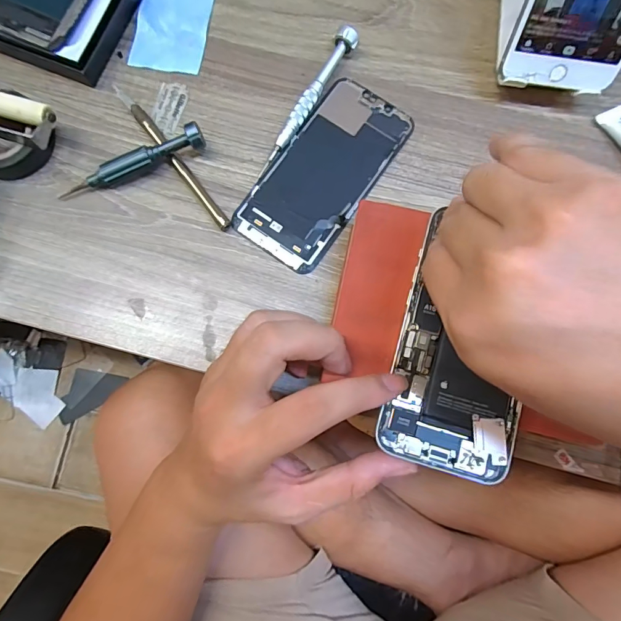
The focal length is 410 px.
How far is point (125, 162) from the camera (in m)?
0.27
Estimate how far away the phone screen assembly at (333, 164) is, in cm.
29.1
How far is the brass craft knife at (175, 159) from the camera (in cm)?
28.8
